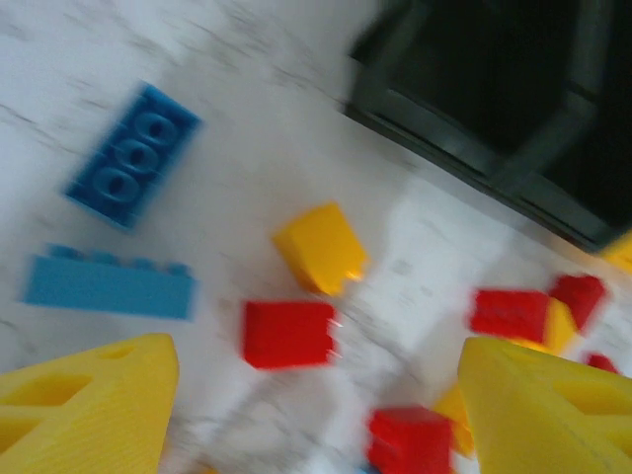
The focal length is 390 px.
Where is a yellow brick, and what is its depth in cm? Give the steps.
Location: (319, 246)
Opposite edges: (301, 216), (343, 285)
Span in the image = sqrt((343 - 301)^2 + (285 - 216)^2) = 81 px
Actual span ≈ 4.2 cm
Distance = focal length * actual span / span in the image = 390 * 4.2 / 81 = 20.2 cm
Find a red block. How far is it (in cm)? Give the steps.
Location: (286, 335)
Opposite edges: (288, 368), (289, 303)
Span in the image = sqrt((289 - 288)^2 + (368 - 303)^2) = 65 px
Actual span ≈ 3.1 cm
Distance = focal length * actual span / span in the image = 390 * 3.1 / 65 = 18.6 cm
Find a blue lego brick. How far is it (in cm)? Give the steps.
Location: (136, 155)
Opposite edges: (96, 213), (174, 101)
Span in the image = sqrt((174 - 96)^2 + (213 - 101)^2) = 136 px
Actual span ≈ 6.2 cm
Distance = focal length * actual span / span in the image = 390 * 6.2 / 136 = 17.8 cm
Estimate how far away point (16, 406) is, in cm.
6.4
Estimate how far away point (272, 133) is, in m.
0.226
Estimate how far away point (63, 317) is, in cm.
17.4
